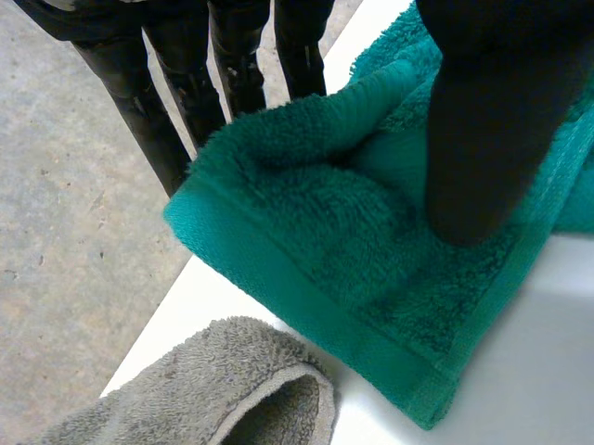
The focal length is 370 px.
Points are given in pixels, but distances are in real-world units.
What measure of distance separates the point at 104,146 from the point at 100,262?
0.155m

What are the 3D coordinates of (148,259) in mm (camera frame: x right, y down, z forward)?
(-205, 46, 500)

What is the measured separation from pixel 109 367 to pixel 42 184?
0.248m

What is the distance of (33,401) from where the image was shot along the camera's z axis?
1.420ft

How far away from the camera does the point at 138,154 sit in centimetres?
50.0

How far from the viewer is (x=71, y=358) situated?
453 mm

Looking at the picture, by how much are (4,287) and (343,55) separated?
0.524m

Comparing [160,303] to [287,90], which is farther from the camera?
[287,90]

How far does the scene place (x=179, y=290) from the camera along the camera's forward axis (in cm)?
46.0

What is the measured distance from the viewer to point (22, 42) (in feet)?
1.453

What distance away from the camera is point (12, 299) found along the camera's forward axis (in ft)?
1.401

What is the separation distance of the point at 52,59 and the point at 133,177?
172 millimetres

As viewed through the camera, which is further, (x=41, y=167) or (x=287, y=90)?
(x=287, y=90)

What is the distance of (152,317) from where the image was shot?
49.2 cm

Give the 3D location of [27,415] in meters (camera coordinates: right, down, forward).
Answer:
(-0.321, 0.226, 0.429)

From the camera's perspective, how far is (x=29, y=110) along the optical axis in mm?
442
